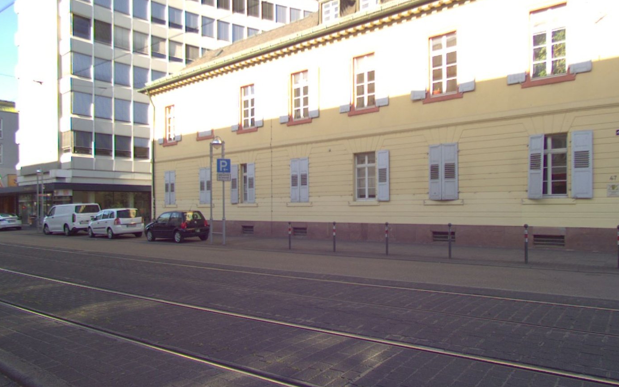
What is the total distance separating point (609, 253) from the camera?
1302 cm

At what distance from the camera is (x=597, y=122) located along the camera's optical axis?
538 inches

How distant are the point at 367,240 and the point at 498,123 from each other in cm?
661

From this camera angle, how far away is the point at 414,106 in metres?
17.4

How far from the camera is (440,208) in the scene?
16.7 metres

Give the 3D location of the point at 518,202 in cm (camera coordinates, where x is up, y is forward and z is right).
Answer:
(-30, 1501, 697)

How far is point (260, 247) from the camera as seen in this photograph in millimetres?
17683

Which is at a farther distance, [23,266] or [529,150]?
[529,150]

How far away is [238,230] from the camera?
2361 centimetres

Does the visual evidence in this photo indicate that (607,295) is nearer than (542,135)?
Yes

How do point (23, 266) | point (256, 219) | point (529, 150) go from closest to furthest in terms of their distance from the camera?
point (23, 266), point (529, 150), point (256, 219)

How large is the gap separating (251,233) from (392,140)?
921 cm

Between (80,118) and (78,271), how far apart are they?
1253 inches

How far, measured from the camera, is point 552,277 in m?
9.68

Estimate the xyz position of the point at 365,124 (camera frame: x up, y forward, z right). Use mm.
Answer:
(2792, 18765, 2323)

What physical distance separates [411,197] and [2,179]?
51140 millimetres

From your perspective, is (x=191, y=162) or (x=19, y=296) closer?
(x=19, y=296)

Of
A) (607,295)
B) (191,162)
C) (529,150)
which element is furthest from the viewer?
(191,162)

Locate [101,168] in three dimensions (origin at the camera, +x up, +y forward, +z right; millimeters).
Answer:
(2111, 38921, -18210)

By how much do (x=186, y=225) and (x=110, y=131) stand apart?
23749 mm

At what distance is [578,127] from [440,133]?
4460mm

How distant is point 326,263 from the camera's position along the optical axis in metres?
12.4

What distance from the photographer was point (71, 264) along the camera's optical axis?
1200cm
